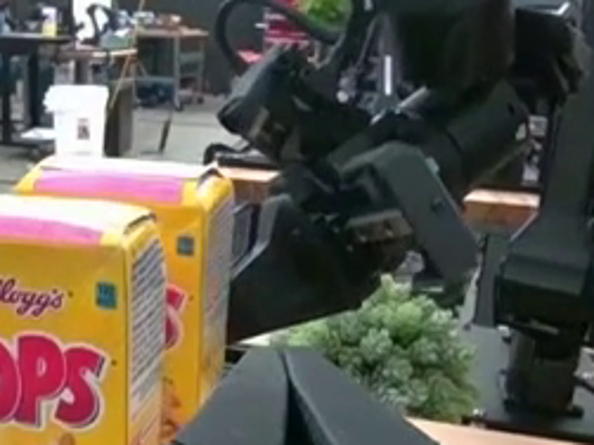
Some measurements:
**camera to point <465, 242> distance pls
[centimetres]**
29.9 cm, roughly.

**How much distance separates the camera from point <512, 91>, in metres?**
The camera is 0.395 m from point <512, 91>.

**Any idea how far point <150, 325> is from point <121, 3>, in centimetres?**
approx 500.3 cm

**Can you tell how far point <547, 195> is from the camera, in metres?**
It's 0.620 m away.

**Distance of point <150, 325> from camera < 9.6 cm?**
no

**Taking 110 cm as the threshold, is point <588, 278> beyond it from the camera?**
no

